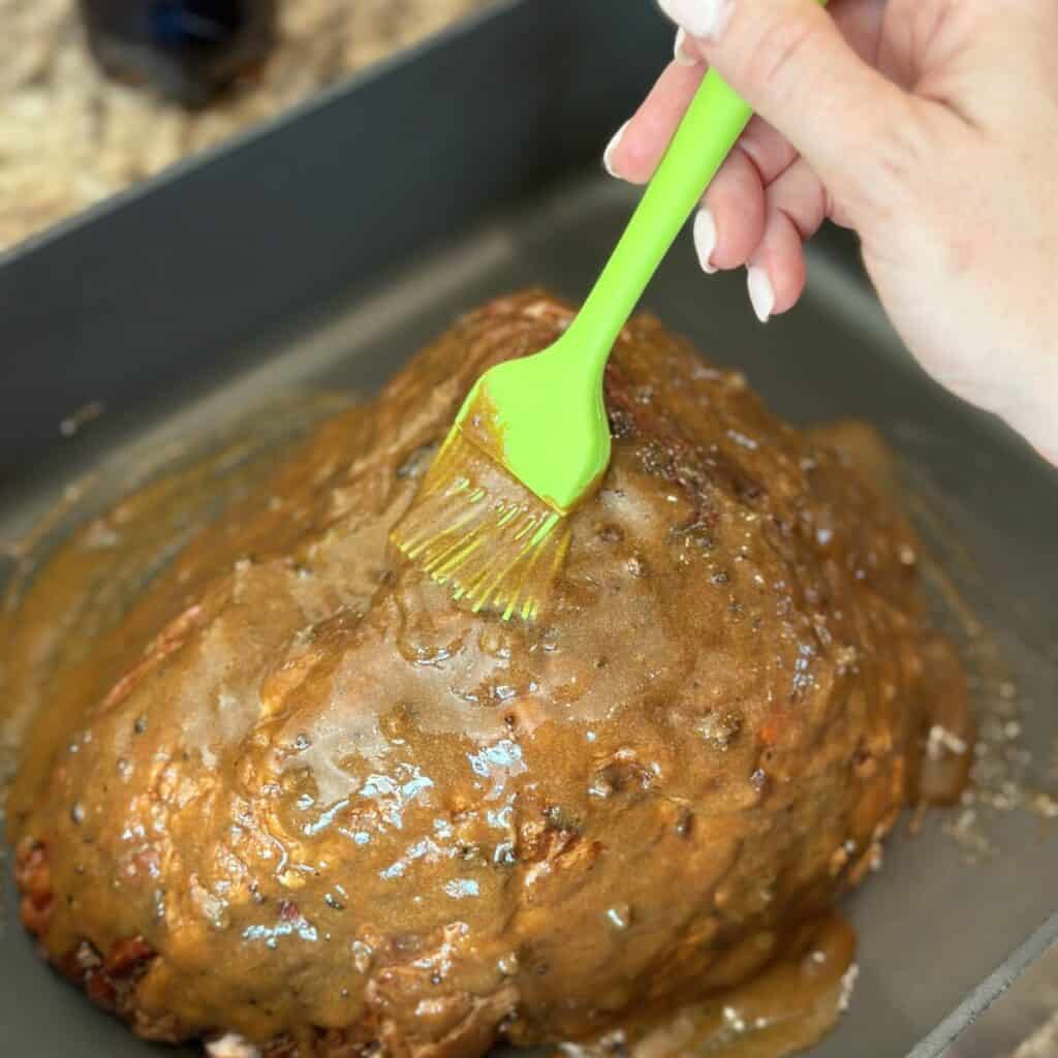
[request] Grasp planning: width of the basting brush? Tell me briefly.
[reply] About 0.032 meters, judging by the image.
